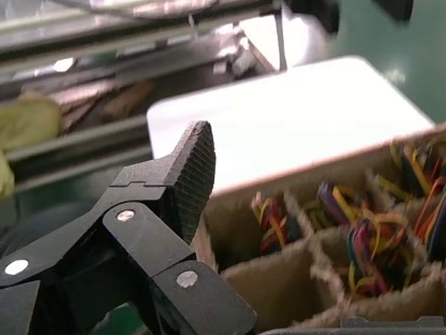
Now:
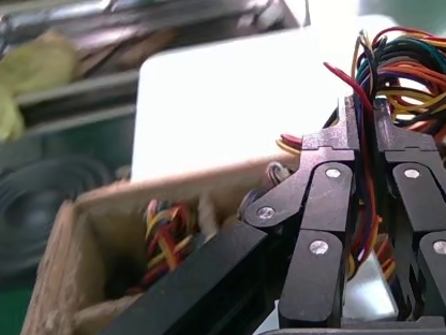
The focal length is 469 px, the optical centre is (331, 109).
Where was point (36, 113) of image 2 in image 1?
[24, 169]
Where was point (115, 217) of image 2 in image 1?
[221, 212]
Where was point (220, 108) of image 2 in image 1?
[230, 143]
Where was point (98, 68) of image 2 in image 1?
[81, 121]
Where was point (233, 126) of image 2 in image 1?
[246, 156]
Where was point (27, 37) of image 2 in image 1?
[1, 98]
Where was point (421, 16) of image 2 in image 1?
[375, 54]
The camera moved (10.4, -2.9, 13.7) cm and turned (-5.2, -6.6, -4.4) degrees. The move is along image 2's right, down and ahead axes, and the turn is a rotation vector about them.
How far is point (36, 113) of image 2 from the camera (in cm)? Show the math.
Same point in image 1: (24, 169)
Lens distortion: small
Corrected for the turn = (24, 169) rotated by (5.2, 6.6, 4.4) degrees = (96, 104)
Disparity in x = 96 - 36 = 60 px
Pixels from centre = 96 - 331 = -235 px
Depth = (focal length * move right - pixels from centre * move ahead) / disparity = (469 * 10.4 - (-235) * 13.7) / 60 = (4877.6 - (-3219.5)) / 60 = 8097.1 / 60 = 135.0 cm
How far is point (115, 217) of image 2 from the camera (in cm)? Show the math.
Same point in image 1: (221, 212)
Lens distortion: small
Corrected for the turn = (221, 212) rotated by (5.2, 6.6, 4.4) degrees = (272, 160)
Disparity in x = 272 - 115 = 157 px
Pixels from centre = 272 - 331 = -59 px
Depth = (focal length * move right - pixels from centre * move ahead) / disparity = (469 * 10.4 - (-59) * 13.7) / 157 = (4877.6 - (-808.3)) / 157 = 5685.9 / 157 = 36.2 cm
